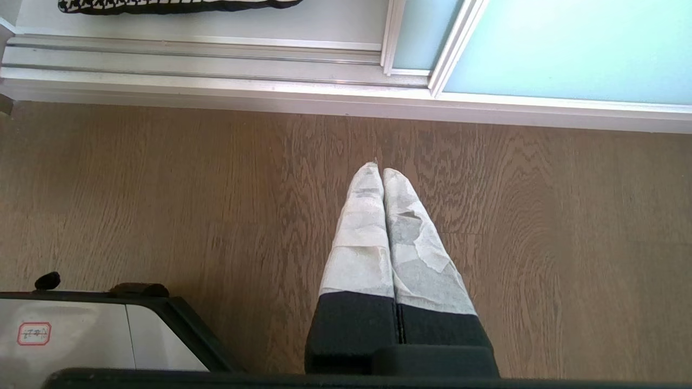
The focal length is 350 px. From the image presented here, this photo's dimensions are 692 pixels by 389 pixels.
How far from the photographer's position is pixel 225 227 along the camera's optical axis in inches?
25.03

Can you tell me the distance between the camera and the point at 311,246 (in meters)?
0.633

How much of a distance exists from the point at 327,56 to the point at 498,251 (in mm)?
471

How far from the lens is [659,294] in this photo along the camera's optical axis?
2.044 ft

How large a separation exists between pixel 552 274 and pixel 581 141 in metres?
0.265

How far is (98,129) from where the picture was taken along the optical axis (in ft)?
2.188

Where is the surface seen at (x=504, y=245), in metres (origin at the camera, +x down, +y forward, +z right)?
(0.091, 0.635, 0.284)

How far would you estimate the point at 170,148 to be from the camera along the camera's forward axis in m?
0.662

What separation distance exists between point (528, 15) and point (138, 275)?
2.363 ft

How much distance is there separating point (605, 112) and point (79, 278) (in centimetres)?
99.4

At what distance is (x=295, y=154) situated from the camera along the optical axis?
0.662 metres

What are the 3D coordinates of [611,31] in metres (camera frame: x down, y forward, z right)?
(-0.205, 0.431, 0.328)

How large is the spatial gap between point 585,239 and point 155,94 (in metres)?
0.844

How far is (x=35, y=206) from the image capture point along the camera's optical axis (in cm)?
63.7

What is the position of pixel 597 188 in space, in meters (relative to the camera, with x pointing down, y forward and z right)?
(-0.012, 0.655, 0.472)

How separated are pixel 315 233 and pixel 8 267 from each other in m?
0.553

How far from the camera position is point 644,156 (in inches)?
26.30

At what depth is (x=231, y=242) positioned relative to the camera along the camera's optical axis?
2.070 ft
